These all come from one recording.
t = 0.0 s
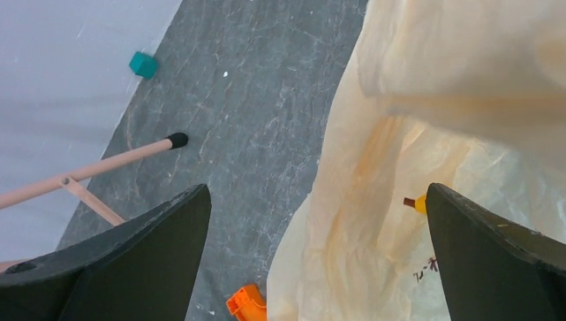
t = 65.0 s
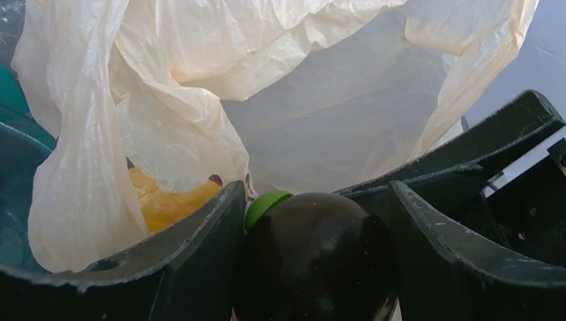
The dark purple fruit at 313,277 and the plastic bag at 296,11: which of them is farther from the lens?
Between the plastic bag at 296,11 and the dark purple fruit at 313,277, the one that lies farther from the camera is the plastic bag.
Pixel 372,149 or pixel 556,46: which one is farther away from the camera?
Of pixel 372,149 and pixel 556,46, the more remote from the camera is pixel 556,46.
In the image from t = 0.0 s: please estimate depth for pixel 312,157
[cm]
The distance between the lens and pixel 312,157 is 40.0 centimeters.
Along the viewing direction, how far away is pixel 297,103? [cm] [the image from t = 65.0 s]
Relative to the camera, pixel 297,103 sits at a depth of 40.2 centimeters.
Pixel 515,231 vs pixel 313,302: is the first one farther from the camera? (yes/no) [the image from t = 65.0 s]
yes
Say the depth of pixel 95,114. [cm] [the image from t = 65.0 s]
The distance between the lens and pixel 95,114 is 14.2 centimeters.
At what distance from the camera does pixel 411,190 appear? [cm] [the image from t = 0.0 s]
Along the camera's viewing axis, pixel 411,190 is 19.5 centimeters out.
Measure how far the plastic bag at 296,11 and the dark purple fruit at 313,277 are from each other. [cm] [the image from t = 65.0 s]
The 3D distance between the plastic bag at 296,11 and the dark purple fruit at 313,277 comes to 13.3 centimeters.
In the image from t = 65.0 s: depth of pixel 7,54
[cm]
The z-distance from the camera to pixel 7,54 is 31.5 centimeters.
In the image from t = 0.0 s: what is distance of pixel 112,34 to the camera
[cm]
Pixel 112,34 sits 53.1 centimeters from the camera.
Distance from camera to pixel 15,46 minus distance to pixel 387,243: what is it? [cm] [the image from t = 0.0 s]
Seen from the camera, pixel 15,46 lies further off than pixel 387,243 by about 27.9 centimeters.
